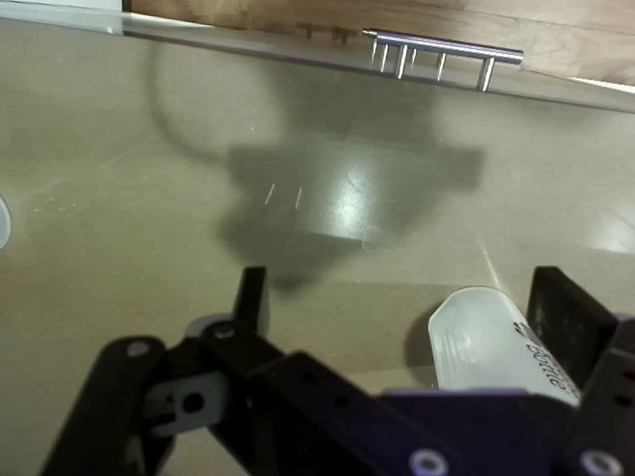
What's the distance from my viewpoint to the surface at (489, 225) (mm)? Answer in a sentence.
The distance between the lens and the surface at (489, 225) is 358 mm.
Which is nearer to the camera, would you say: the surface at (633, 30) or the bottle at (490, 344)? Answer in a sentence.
When the surface at (633, 30) and the bottle at (490, 344) are compared by distance to the camera, the closer is the bottle at (490, 344).
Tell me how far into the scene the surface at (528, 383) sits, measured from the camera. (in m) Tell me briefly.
The surface at (528, 383) is at a depth of 0.276 m.
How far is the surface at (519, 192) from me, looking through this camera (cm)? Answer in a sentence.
Relative to the camera, the surface at (519, 192) sits at a depth of 34.7 cm.
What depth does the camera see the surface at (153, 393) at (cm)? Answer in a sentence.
Seen from the camera, the surface at (153, 393) lies at a depth of 9.7 cm.
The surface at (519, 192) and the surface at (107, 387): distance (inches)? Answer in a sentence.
distance from the surface at (519, 192) to the surface at (107, 387) is roughly 12.5 in
